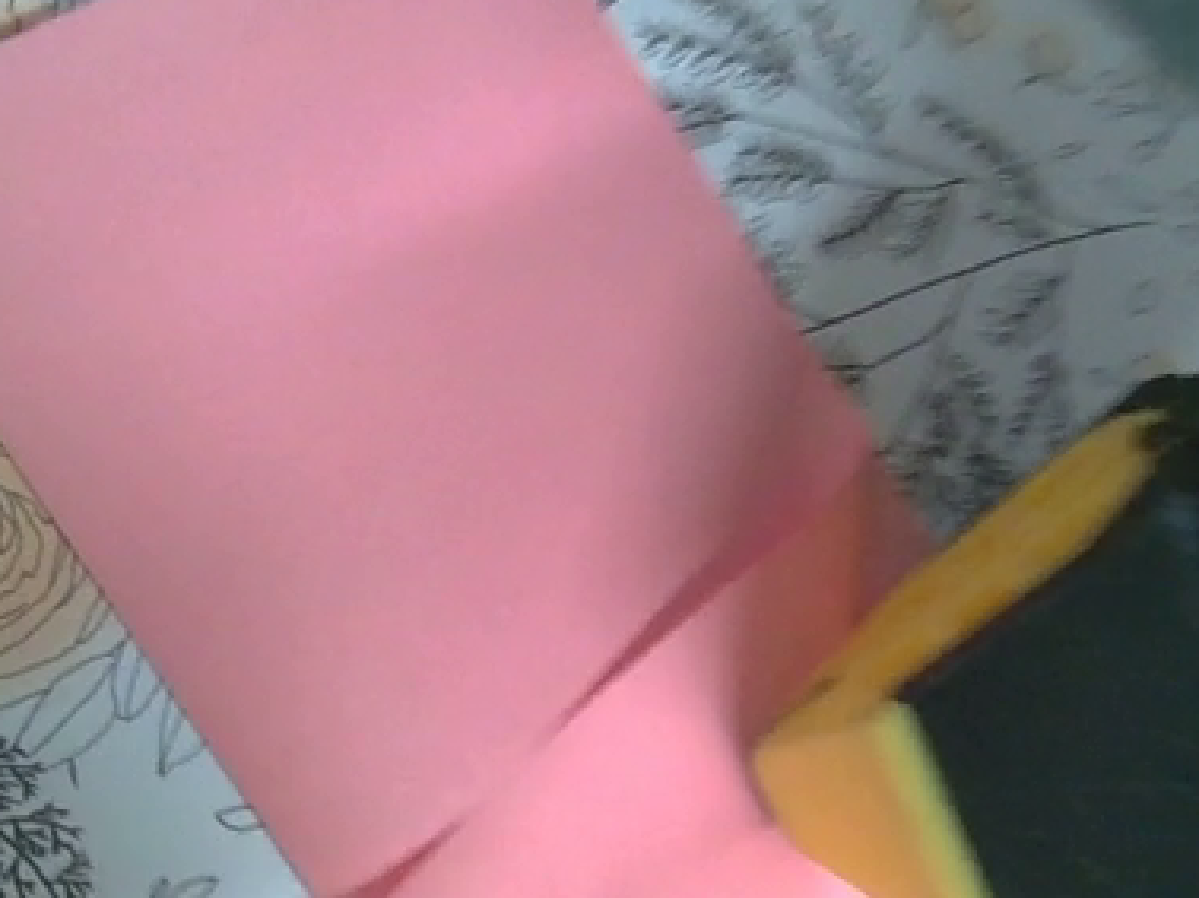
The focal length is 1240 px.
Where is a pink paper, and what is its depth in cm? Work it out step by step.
Position in the image: (321, 258)
Endpoints: (71, 532), (668, 124)
Span in pixels = √((668 - 71)² + (532 - 124)²) = 723 px
Physical span ≈ 9.6 cm
Distance = focal length × physical span / span in pixels = 1240 × 9.6 / 723 = 16.5 cm
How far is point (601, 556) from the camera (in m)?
0.163
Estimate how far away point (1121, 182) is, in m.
0.199
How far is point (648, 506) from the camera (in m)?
0.166
